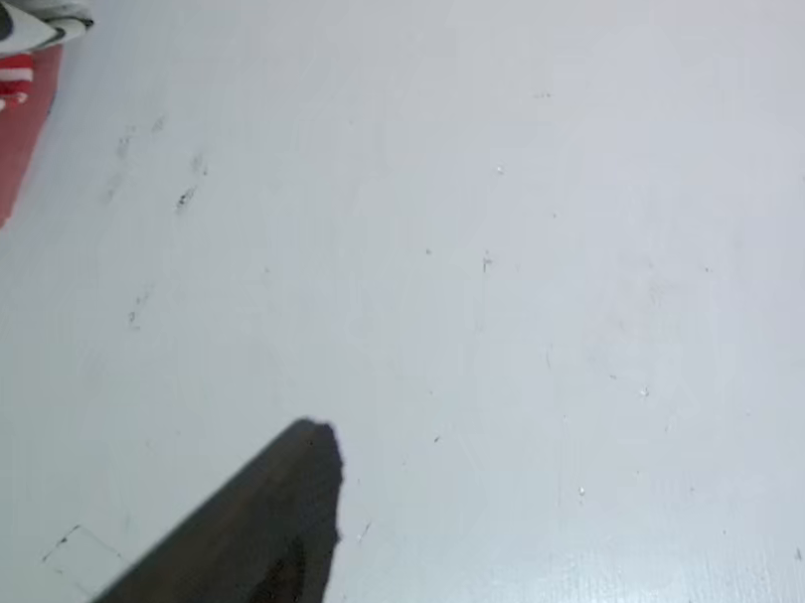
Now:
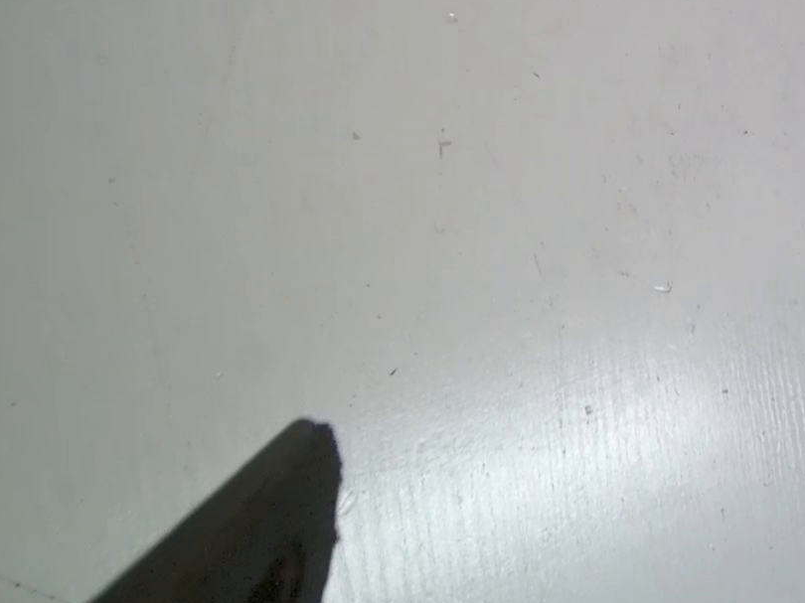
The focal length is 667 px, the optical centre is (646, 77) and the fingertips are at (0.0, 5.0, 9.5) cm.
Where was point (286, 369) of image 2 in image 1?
[358, 426]
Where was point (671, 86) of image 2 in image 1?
[651, 231]
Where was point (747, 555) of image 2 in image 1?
out of view
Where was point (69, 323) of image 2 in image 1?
[222, 374]
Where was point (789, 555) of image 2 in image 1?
out of view
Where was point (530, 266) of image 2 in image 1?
[541, 364]
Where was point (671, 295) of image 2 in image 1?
[650, 398]
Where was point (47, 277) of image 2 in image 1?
[214, 338]
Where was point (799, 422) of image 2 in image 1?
[755, 524]
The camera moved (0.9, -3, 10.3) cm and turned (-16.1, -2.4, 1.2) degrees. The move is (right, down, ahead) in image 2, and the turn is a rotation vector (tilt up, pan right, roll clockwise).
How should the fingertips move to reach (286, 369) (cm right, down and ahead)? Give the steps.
Match in image 1: (358, 426)
Lens distortion: small
Corrected for the turn = (358, 426) rotated by (16.1, 2.4, -1.2) degrees = (421, 214)
Parallax in y = 214 − 369 = -155 px
Pixels from centre = 214 − 77 = 137 px
Depth = (focal length × move down − pixels from centre × move ahead) ÷ parallax = (667 × (-3) − 137 × 10.3) ÷ (-155) = (-2001 − 1411.1) ÷ (-155) = -3412.1 ÷ (-155) = 22.0 cm
Right of the camera ≈ -11.9 cm
Down from the camera ≈ 9.0 cm
Offset = (right, down, depth) − fingertips = (-11.9, 9.0, 22.0) − (0.0, 5.0, 9.5) = (-11.9, 4.0, 12.5) cm
Is that point where the fingertips would close? no
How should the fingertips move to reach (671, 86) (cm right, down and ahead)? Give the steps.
Match in image 1: (651, 231)
Lens distortion: small, but non-square pixels can throw off triangulation
Depth ≈ 27.7 cm
Right of the camera = (x − centre x) × depth ÷ focal length = (671 − 646) × 27.7 ÷ 667 = 1.0 cm
Down from the camera = (y − centre y) × depth ÷ focal length = (86 − 77) × 27.7 ÷ 667 = 0.4 cm
Offset = (right, down, depth) − fingertips = (1.0, 0.4, 27.7) − (0.0, 5.0, 9.5) = (1.0, -4.6, 18.2) cm
Is that point where the fingertips would close? no
